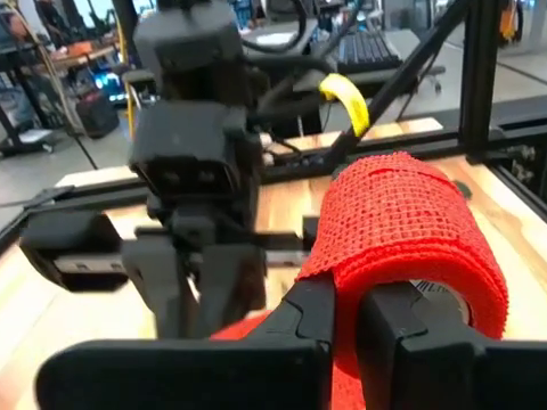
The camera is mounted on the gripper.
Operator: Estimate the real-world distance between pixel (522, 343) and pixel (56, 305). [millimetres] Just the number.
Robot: 507
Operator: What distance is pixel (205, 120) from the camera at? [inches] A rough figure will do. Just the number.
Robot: 8
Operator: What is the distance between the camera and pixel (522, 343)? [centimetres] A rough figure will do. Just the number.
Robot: 3
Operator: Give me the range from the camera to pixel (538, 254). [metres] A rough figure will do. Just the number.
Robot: 0.36
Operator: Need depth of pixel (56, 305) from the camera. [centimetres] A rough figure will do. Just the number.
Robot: 45
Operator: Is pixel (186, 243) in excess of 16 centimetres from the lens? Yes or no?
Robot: Yes
